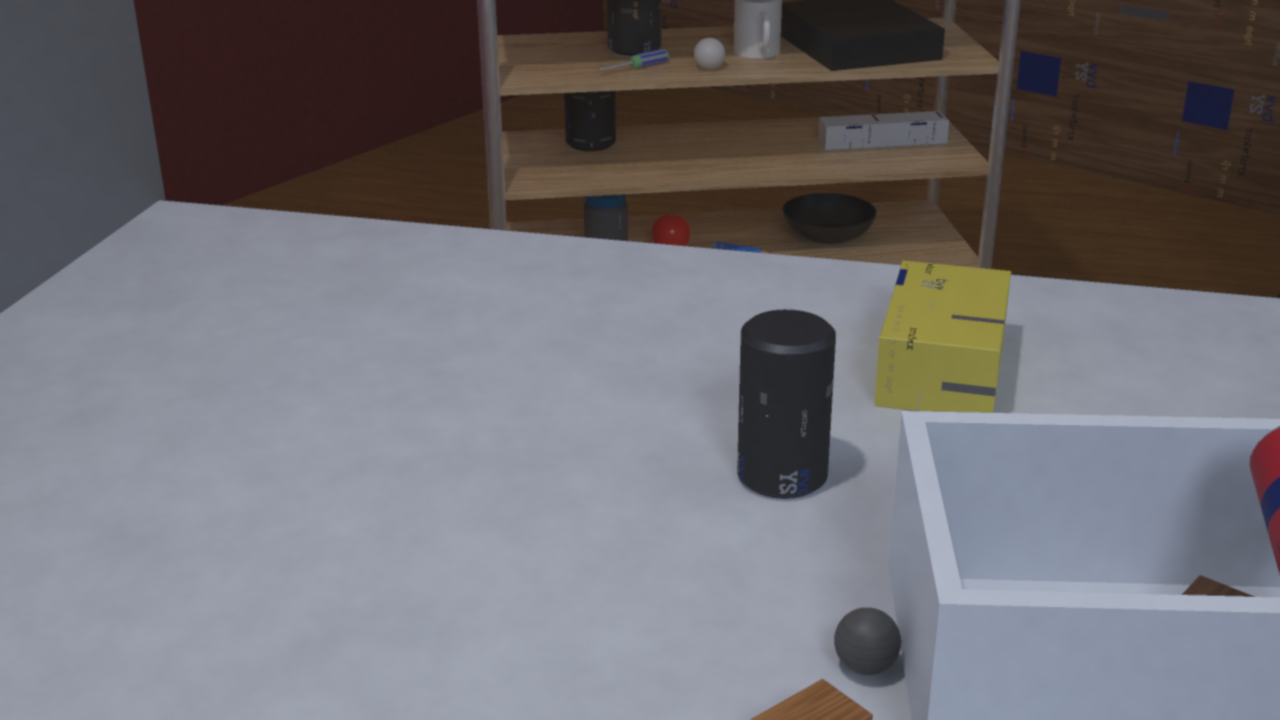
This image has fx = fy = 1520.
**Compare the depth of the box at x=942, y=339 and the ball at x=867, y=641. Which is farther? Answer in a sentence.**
The box is the farther one.

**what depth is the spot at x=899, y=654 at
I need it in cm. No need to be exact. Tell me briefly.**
Roughly 93 cm from the viewpoint.

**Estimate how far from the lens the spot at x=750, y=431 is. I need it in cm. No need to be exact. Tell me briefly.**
Looks like 107 cm.

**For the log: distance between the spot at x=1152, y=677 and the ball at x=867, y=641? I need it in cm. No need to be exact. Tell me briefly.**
Just about 17 cm.

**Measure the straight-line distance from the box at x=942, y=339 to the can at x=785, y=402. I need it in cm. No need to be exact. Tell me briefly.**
approx 19 cm

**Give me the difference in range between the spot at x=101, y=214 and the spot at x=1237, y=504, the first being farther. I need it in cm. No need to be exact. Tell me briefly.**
55 cm.

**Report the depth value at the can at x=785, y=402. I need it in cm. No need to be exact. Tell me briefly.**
104 cm from the camera.

